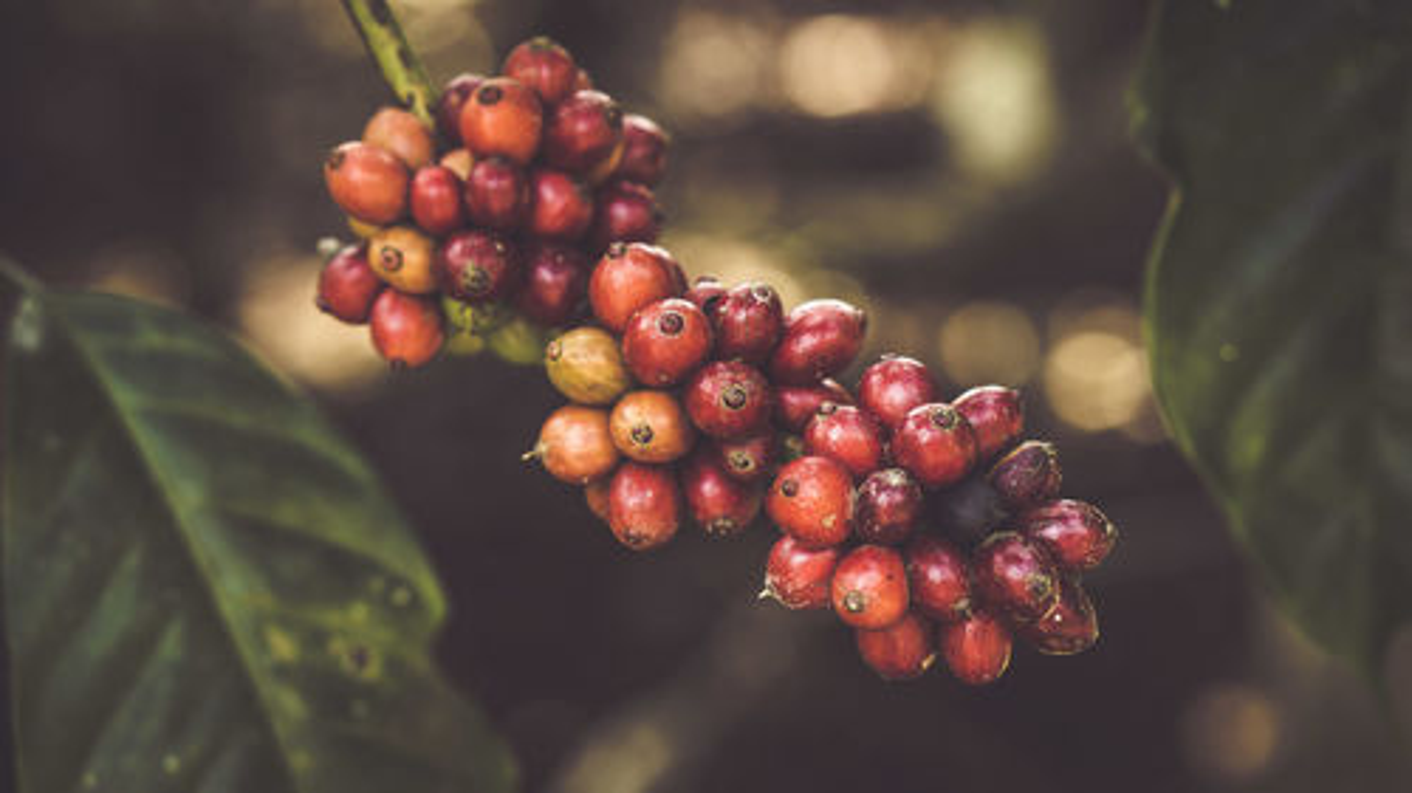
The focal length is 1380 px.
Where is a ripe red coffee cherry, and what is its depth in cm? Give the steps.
Position in the image: (817, 342)
Edge pixels: (775, 379), (859, 309)
Size in the image = √((859 − 775)² + (379 − 309)²) = 109 px
Real size ≈ 1.5 cm
Distance = focal length × real size / size in the image = 1380 × 1.5 / 109 = 19.0 cm
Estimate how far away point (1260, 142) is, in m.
0.20
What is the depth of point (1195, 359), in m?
0.20
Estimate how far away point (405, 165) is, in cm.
20.5
